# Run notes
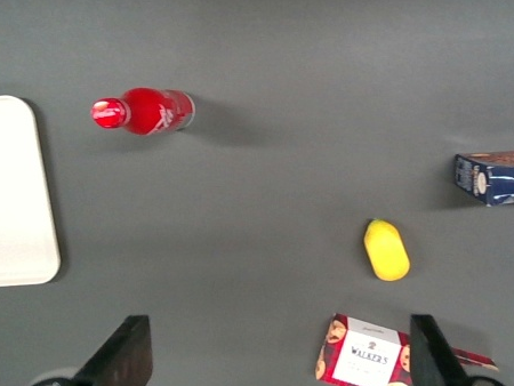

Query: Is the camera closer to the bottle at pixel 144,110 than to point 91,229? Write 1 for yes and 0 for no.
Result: 1
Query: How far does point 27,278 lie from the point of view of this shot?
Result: Close to 672 mm.
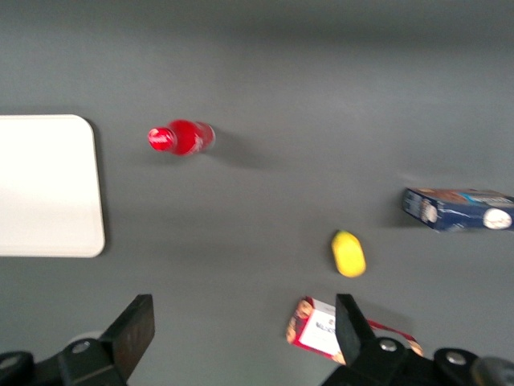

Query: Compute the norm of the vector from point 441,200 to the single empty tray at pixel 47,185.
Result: Approximately 677 mm.
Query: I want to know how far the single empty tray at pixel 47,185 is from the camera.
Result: The camera is 573 mm from the single empty tray at pixel 47,185.
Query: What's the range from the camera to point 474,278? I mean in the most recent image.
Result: I'd estimate 576 mm.
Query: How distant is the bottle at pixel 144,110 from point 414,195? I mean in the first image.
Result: My estimate is 360 mm.
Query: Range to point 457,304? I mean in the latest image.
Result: Its depth is about 587 mm.
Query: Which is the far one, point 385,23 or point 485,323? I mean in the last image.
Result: point 485,323
